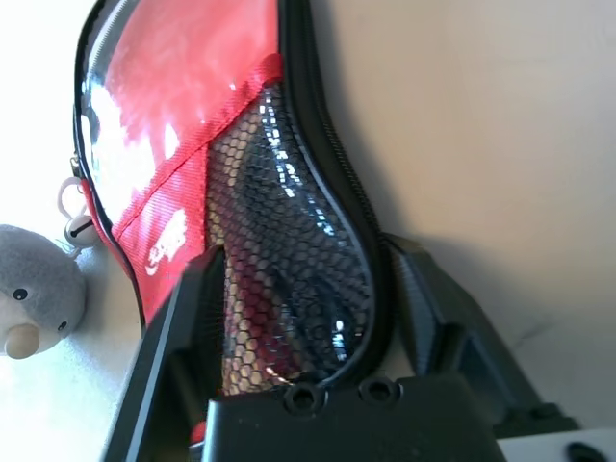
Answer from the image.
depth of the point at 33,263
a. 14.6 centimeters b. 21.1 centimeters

b. 21.1 centimeters

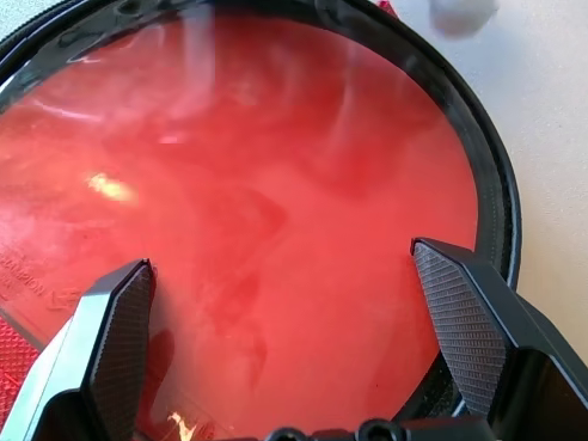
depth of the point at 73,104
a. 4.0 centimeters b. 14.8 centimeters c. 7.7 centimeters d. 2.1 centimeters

b. 14.8 centimeters

